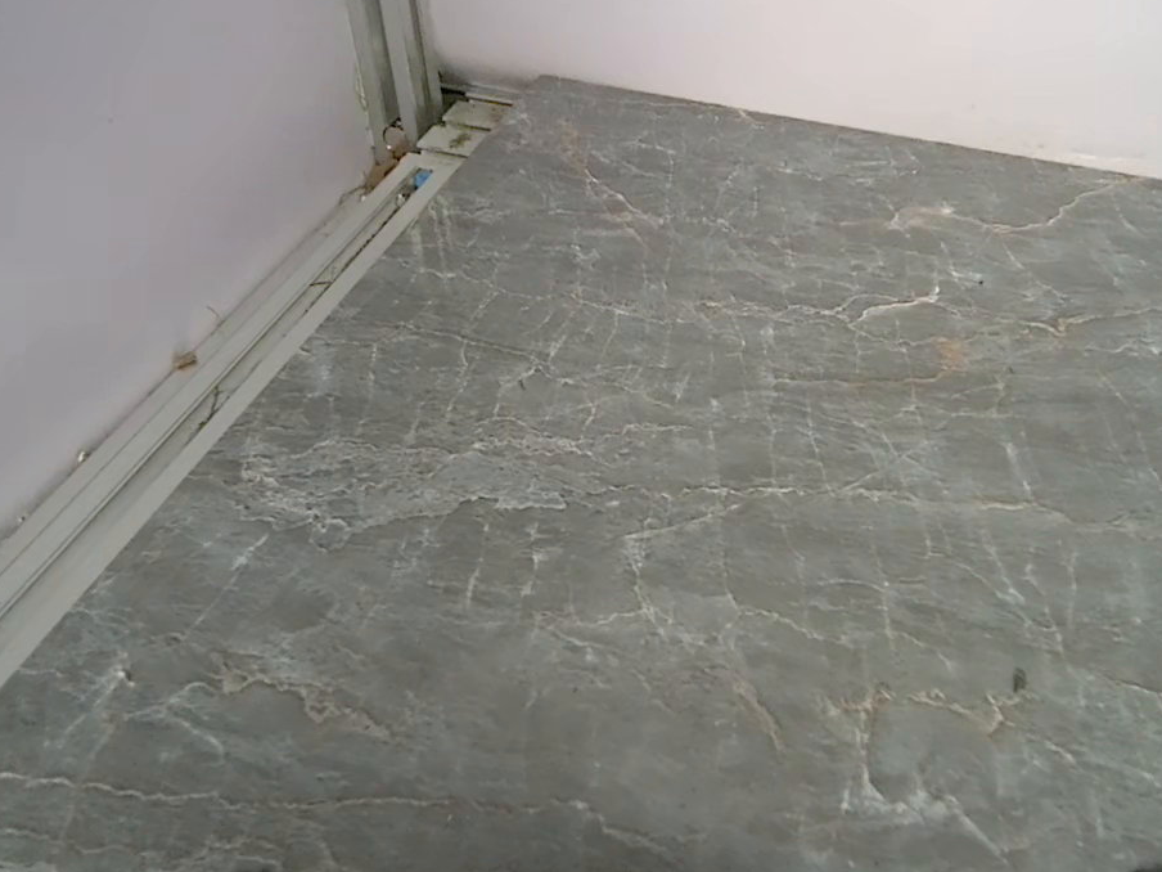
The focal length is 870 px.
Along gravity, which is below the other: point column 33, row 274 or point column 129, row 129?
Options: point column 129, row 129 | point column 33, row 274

point column 33, row 274

